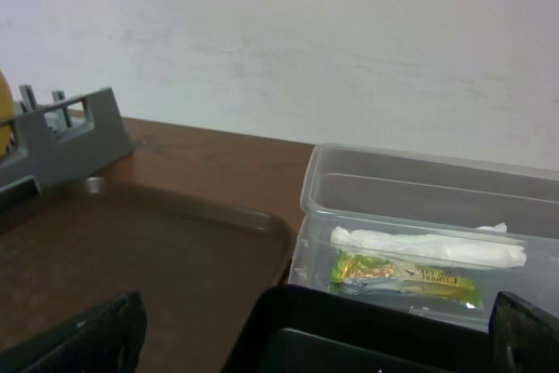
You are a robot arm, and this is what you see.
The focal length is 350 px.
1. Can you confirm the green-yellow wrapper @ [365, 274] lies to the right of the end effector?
Yes.
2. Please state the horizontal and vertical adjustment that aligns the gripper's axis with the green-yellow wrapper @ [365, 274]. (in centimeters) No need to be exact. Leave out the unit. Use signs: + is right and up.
5, -13
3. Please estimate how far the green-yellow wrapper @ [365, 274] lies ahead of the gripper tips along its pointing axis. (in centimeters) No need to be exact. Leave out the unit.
19
